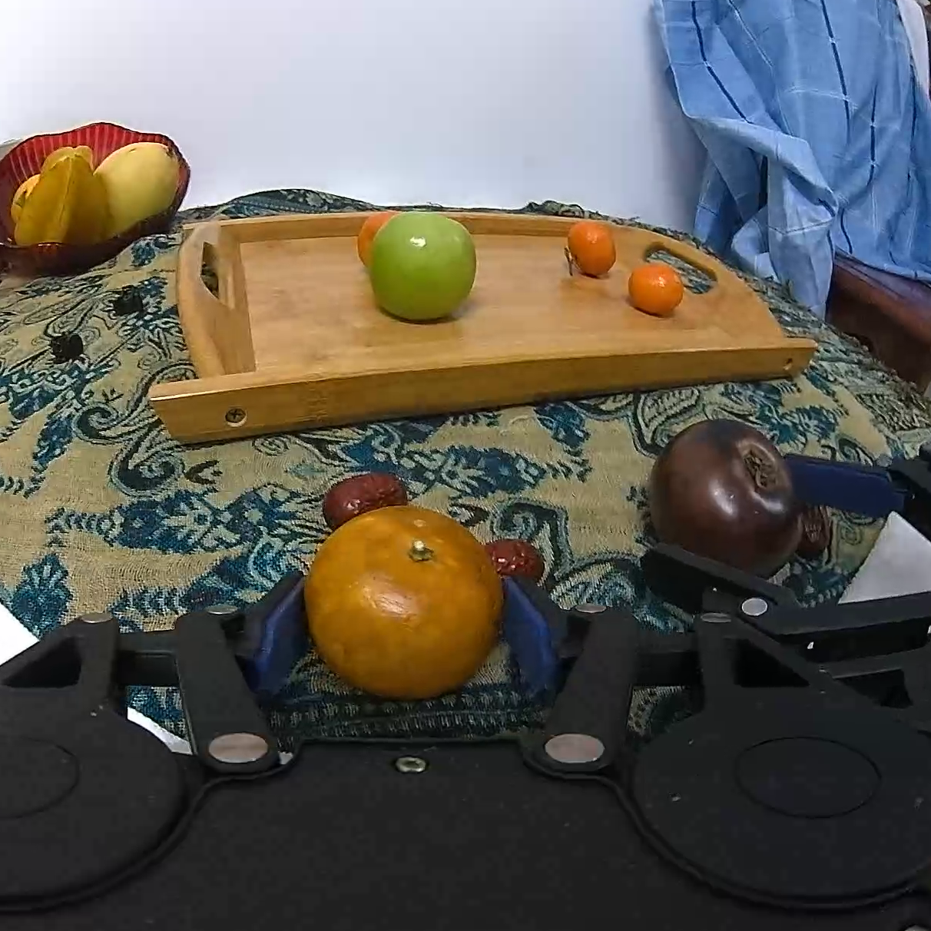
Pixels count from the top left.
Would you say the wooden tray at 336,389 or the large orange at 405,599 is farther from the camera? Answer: That would be the wooden tray.
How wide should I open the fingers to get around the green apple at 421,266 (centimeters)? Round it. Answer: Looks like 6cm.
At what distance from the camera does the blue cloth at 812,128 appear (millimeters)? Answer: 588mm or so.
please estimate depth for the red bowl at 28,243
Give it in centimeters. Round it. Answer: About 39cm from the camera.
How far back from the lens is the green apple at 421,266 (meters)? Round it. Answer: 0.28m.
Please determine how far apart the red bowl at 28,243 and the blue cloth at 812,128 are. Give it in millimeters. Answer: Somewhere around 980mm.
